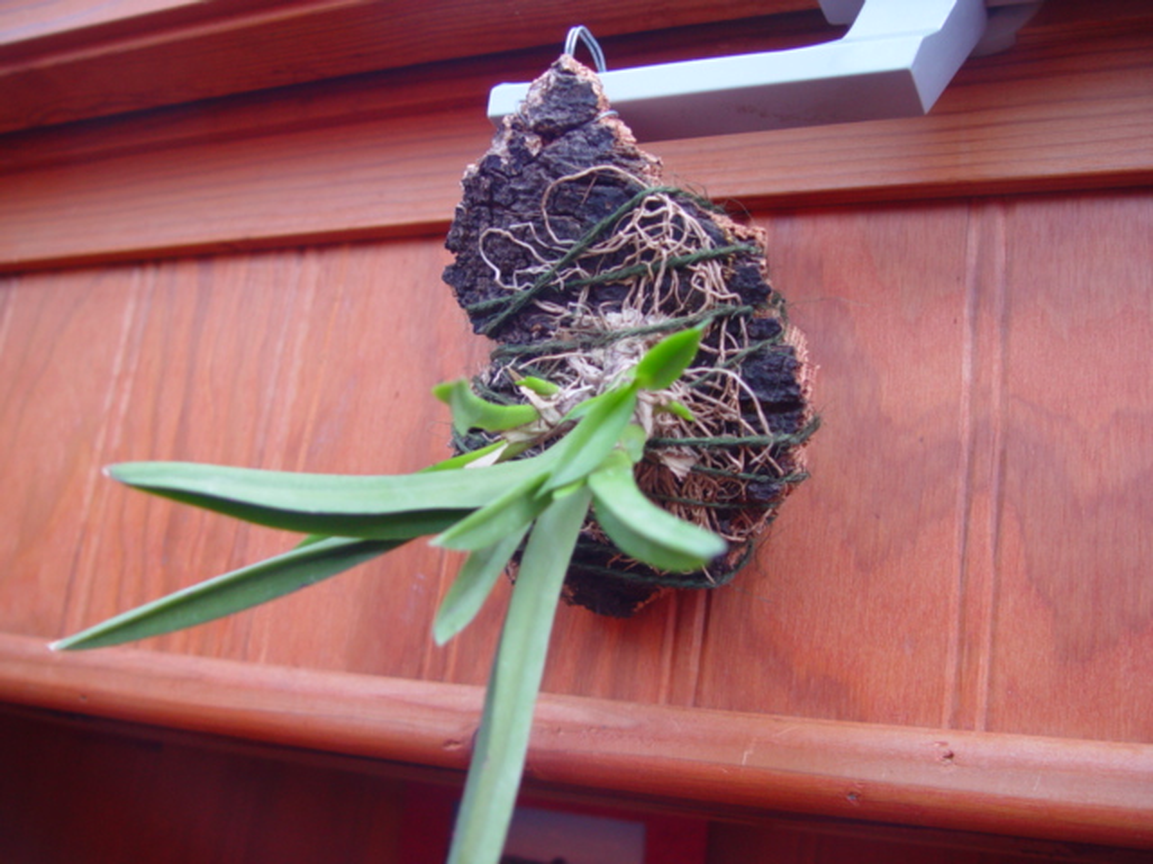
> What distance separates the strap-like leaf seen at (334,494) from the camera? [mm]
Its depth is about 370 mm.
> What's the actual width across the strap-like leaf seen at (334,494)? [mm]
Probably around 17 mm.
